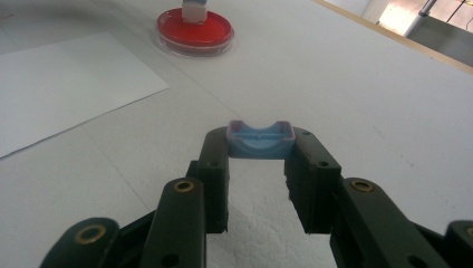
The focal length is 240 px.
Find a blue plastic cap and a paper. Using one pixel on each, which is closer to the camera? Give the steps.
Blue plastic cap: pixel (257, 143), depth: about 8.1 cm
Paper: pixel (73, 79), depth: about 18.5 cm
Compare the depths: 8.1 < 18.5
Closer: blue plastic cap
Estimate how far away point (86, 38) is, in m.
0.224
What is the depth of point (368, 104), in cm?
22.8
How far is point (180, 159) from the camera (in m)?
0.154
